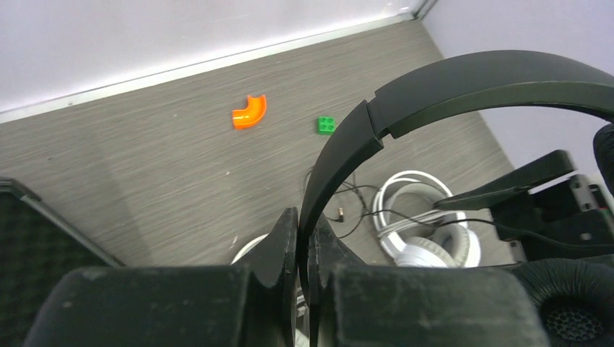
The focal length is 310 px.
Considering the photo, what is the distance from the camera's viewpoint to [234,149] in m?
0.584

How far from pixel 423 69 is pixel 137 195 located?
1.738 feet

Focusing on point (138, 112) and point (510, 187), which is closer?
point (510, 187)

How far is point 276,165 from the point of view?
0.598 m

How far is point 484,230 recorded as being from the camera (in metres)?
0.680

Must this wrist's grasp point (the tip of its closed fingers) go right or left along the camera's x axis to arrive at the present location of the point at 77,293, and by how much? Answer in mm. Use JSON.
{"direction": "left", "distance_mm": 21}

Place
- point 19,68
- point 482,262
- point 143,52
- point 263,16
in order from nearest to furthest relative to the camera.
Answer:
point 19,68
point 143,52
point 263,16
point 482,262

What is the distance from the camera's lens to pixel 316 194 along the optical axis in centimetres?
10.4

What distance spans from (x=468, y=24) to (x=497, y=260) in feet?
1.844

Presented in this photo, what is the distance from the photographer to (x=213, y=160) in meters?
0.567

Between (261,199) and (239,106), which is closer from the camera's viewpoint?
(261,199)

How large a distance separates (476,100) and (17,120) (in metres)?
0.666

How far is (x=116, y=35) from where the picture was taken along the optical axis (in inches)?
19.01

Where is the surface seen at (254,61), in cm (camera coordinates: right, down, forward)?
(-11.0, -24.0, 65.7)

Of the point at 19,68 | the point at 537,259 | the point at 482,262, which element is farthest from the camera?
the point at 482,262

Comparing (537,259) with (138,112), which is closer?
(537,259)

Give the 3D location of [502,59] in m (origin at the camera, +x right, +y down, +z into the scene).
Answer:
(0.053, -0.031, 0.084)

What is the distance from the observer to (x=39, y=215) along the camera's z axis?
345mm

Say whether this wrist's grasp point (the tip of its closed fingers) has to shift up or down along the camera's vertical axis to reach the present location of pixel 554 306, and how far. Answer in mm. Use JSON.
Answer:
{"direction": "down", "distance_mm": 46}

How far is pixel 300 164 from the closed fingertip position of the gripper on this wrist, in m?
0.464

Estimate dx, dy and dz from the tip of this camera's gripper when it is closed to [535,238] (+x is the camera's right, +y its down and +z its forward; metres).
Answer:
(0.224, 0.043, 0.150)

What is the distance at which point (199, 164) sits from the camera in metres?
0.558

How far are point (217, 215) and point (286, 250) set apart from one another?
476 mm

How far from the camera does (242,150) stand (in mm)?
588

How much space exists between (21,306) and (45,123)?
0.976 feet

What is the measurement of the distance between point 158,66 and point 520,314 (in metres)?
0.672

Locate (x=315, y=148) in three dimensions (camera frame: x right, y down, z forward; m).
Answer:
(0.017, -0.054, 0.631)
